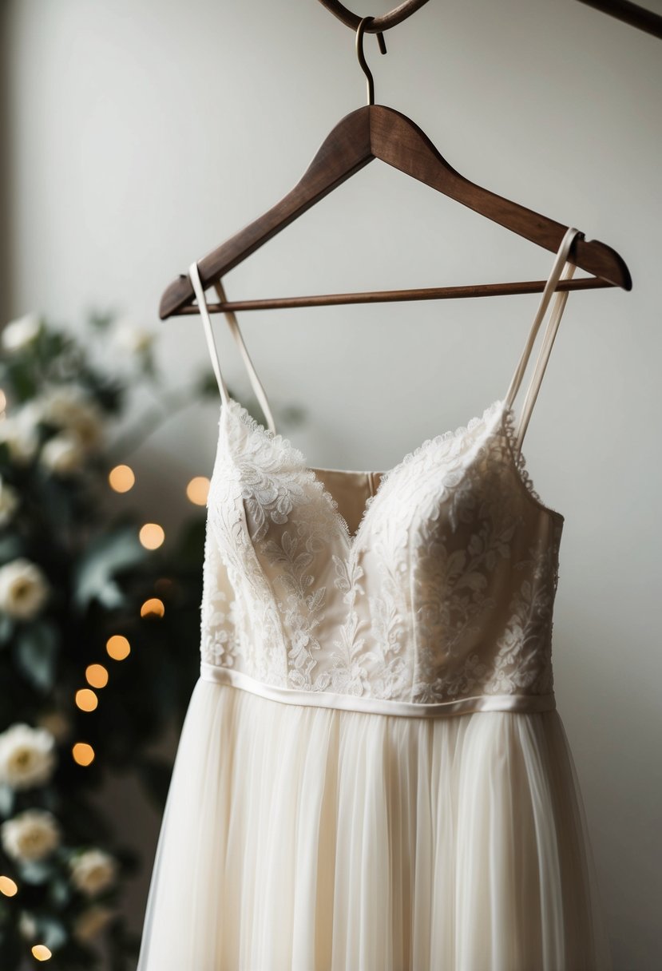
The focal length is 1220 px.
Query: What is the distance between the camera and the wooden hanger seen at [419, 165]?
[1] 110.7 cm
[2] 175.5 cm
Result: [1]
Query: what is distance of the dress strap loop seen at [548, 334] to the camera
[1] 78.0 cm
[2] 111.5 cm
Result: [2]
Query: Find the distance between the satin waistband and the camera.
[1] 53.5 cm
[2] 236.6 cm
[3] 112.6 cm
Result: [3]
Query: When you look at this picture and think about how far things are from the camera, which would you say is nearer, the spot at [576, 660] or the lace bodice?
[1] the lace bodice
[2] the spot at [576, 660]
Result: [1]
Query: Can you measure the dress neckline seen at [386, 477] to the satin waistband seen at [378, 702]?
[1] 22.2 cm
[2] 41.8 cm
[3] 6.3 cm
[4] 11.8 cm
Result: [1]
